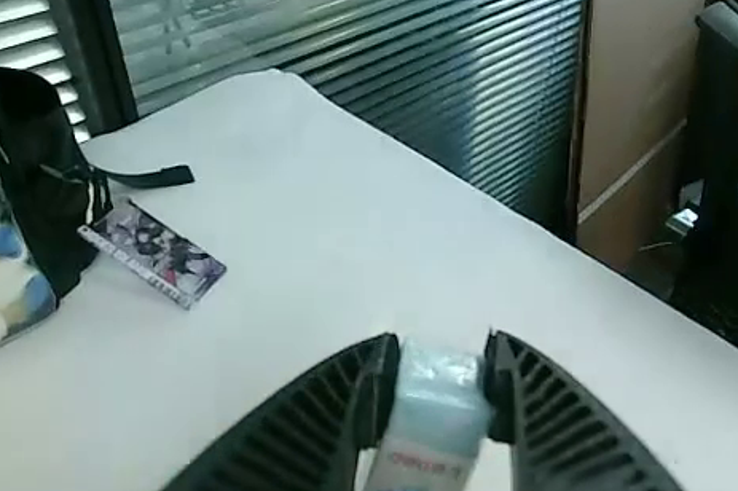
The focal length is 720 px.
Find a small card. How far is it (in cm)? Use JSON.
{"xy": [177, 267], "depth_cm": 55.6}
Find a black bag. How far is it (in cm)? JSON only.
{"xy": [56, 193], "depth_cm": 50.1}
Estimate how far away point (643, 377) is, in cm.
52.5
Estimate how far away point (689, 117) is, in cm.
156.0
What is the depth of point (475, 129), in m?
1.178
